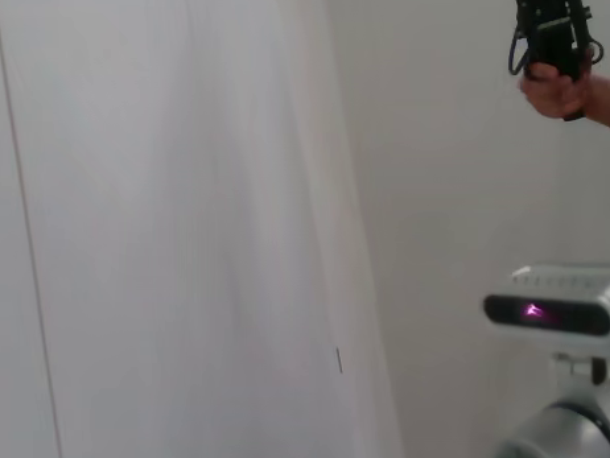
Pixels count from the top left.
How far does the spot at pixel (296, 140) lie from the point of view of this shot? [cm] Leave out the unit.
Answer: 126.8
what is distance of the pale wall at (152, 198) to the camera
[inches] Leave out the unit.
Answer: 30.8
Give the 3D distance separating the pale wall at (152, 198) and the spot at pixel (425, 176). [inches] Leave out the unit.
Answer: 34.3
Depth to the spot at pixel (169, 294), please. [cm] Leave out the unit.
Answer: 78.5
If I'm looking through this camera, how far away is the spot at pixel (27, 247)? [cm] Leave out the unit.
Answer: 59.3
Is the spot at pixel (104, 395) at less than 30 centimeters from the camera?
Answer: No.
